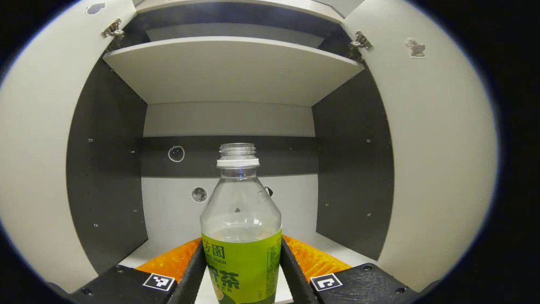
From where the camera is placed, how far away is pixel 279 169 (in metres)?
0.46

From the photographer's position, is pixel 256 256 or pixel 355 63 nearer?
pixel 256 256

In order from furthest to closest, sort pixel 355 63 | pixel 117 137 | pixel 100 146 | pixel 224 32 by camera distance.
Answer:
pixel 224 32 → pixel 355 63 → pixel 117 137 → pixel 100 146

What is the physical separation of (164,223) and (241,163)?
39.4 centimetres

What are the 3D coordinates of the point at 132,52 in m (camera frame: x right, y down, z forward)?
(-0.217, -0.199, 0.172)

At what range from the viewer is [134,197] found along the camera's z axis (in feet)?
0.97

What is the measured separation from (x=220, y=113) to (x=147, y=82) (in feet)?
0.70

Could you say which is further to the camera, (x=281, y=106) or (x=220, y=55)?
(x=281, y=106)

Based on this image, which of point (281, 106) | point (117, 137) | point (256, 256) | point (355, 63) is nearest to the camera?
point (256, 256)

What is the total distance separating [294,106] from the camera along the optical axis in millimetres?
505

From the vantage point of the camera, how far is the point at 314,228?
471 mm

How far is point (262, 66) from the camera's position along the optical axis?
301 mm

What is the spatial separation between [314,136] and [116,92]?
52.2cm

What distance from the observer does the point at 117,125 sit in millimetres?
240

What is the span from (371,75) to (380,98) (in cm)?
5.5

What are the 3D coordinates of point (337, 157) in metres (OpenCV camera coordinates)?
(0.168, 0.015, 0.405)

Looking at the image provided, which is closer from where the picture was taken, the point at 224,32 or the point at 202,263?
the point at 202,263

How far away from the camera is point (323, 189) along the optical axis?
45.6 centimetres

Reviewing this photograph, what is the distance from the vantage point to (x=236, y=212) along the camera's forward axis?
0.10 meters

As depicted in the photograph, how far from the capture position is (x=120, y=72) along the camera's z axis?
0.677ft

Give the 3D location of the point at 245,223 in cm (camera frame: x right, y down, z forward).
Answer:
(-1.4, 5.1, 9.9)

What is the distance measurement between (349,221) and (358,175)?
119mm
